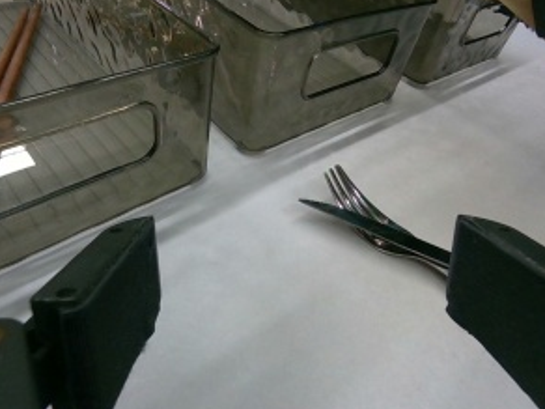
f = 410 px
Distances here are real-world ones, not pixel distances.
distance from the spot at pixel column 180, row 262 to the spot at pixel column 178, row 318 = 1.1 inches
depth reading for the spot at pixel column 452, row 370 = 6.8 inches
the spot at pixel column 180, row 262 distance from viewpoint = 7.4 inches
